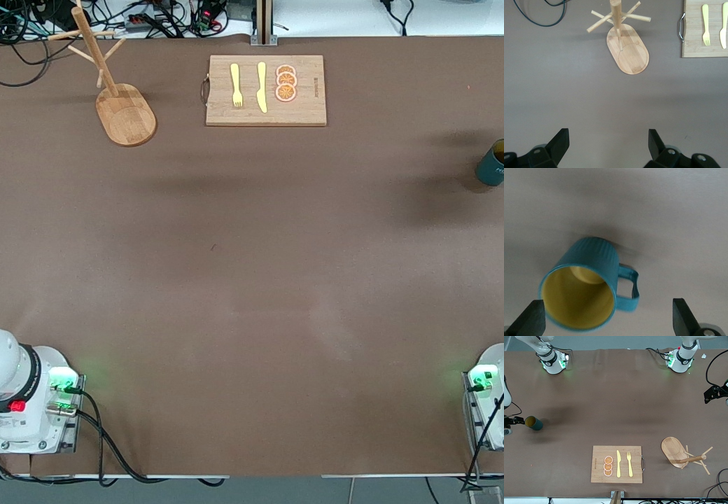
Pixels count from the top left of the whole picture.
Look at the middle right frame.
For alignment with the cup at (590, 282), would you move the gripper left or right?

left

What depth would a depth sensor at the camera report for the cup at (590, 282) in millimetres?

323

